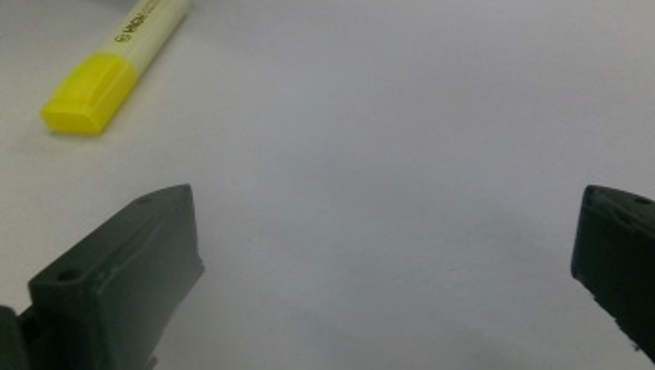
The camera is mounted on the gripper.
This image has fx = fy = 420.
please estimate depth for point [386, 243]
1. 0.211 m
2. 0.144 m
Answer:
2. 0.144 m
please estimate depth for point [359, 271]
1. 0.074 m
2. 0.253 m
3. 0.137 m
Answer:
3. 0.137 m
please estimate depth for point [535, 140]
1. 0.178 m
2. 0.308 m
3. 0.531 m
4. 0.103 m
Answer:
1. 0.178 m
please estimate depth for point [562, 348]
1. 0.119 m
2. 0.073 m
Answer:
1. 0.119 m
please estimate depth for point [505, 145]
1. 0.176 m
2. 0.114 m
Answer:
1. 0.176 m
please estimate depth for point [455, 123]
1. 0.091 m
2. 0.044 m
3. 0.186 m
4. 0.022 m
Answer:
3. 0.186 m
